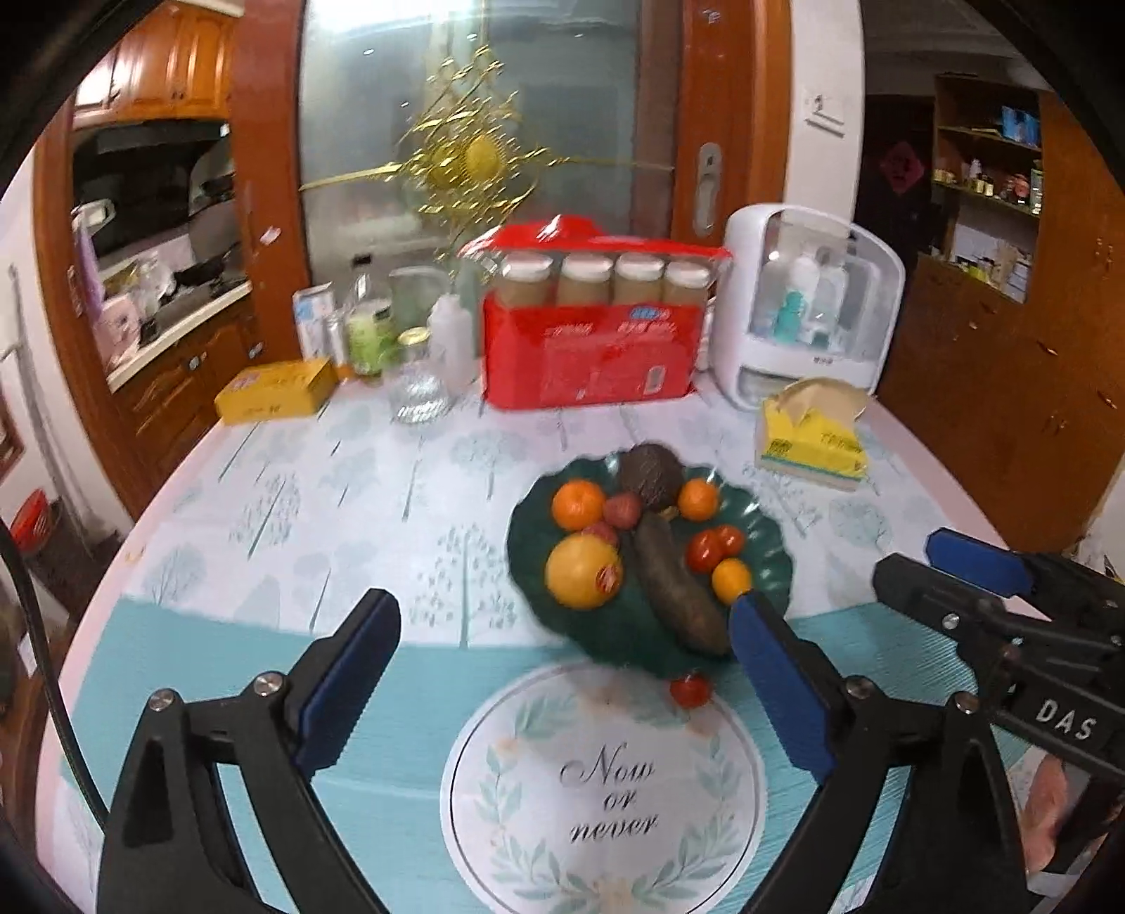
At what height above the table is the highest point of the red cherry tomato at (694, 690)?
about 2.3 centimetres
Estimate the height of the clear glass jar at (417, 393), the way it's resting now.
about 7.8 centimetres
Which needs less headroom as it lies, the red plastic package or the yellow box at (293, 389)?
the yellow box
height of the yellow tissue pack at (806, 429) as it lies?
about 10.0 centimetres
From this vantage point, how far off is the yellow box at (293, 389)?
about 51.2 centimetres
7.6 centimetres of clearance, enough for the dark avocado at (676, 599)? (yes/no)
yes
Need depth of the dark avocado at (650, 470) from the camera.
about 37.7 centimetres
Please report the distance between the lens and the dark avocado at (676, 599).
about 28.8 centimetres
